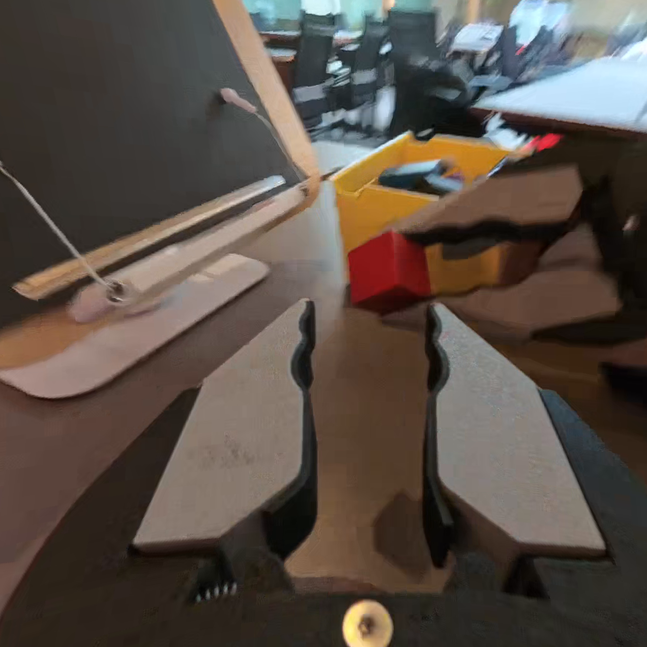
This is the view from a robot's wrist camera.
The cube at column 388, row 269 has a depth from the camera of 16.3 cm.
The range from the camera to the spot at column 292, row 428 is 8.3 cm.
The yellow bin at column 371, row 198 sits 34.1 cm from the camera.
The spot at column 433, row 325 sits 11.8 cm from the camera.
